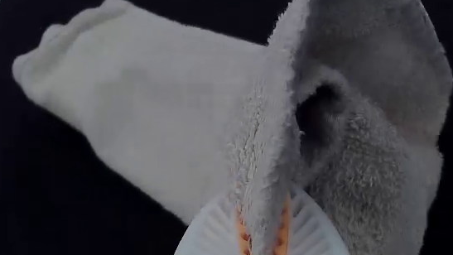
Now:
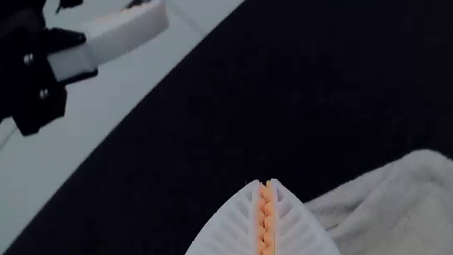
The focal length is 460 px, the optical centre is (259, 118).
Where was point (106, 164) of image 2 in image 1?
out of view
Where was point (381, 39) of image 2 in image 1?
out of view
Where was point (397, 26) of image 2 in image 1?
out of view
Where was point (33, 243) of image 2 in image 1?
out of view
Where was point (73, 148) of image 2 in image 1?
out of view
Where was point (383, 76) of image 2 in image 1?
out of view
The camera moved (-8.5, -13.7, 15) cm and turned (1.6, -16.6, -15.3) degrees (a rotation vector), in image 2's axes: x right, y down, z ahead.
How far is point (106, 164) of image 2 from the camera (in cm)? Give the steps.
Match in image 1: out of view, so can't triangulate
Estimated depth: about 40.9 cm
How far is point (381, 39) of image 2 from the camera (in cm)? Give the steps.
Match in image 1: out of view, so can't triangulate
Estimated depth: about 32.4 cm
